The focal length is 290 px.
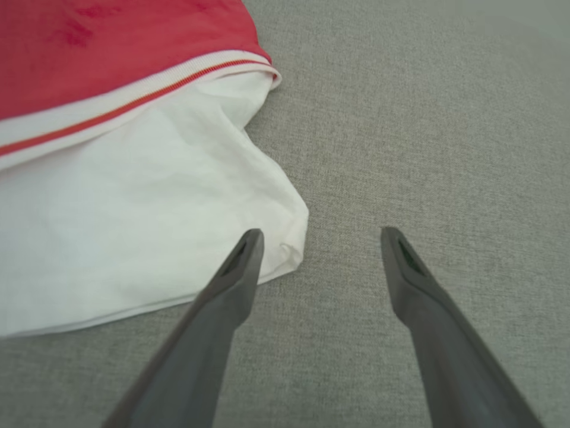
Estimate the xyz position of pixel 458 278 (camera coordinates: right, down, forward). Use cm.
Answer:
(8.8, 3.3, 14.1)

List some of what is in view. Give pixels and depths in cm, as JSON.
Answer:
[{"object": "white sleeve", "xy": [108, 237], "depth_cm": 11.8}]

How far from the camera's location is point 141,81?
5.63 inches

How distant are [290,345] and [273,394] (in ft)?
0.06

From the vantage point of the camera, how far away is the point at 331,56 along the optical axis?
195mm

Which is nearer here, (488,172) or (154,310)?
(154,310)

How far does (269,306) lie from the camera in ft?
0.41

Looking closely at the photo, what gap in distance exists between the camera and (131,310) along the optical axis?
11.5 centimetres

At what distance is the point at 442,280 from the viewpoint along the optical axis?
140 millimetres

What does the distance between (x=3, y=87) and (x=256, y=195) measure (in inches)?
4.14

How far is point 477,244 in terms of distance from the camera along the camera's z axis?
15.1 cm

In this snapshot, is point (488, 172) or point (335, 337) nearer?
point (335, 337)

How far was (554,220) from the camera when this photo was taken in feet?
0.55

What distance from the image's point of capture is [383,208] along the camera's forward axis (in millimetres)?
150

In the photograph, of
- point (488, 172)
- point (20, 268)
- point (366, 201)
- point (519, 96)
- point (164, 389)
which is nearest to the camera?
point (164, 389)

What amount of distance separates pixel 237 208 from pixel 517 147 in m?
0.20

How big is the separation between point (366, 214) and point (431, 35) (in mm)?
195

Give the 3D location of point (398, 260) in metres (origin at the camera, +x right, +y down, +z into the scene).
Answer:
(0.034, 0.014, 0.086)
